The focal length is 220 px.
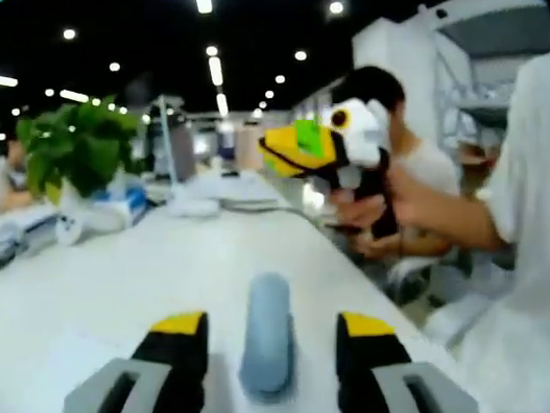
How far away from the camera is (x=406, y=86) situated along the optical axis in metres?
1.664

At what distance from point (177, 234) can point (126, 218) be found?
11.8 centimetres

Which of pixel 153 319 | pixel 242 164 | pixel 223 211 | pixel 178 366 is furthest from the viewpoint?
pixel 242 164

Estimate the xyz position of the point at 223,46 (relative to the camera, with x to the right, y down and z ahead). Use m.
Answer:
(-0.873, -2.710, 2.983)

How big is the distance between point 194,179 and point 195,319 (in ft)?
2.212

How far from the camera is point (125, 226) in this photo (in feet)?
1.119

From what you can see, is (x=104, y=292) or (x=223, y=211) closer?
(x=104, y=292)

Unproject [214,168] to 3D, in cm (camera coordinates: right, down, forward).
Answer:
(-36.4, -23.0, 129.6)

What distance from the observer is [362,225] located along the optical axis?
0.745 feet

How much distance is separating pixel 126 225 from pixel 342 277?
36.7 cm

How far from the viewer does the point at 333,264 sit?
24.8cm

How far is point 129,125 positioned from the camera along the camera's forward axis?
37.6 centimetres

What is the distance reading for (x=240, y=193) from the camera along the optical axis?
602 mm

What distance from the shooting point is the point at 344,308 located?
0.556 ft

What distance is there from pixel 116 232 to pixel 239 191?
0.367m

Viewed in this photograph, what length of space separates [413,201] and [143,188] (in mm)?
510

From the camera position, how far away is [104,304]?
147 mm

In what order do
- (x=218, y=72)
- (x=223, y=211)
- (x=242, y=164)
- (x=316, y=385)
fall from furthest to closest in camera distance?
(x=242, y=164) → (x=218, y=72) → (x=223, y=211) → (x=316, y=385)

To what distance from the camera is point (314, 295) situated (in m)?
0.190

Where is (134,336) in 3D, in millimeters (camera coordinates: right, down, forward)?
(-107, 96, 121)

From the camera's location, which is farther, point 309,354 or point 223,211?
point 223,211

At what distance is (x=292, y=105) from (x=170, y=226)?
19.955ft

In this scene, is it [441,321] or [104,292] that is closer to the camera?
[104,292]
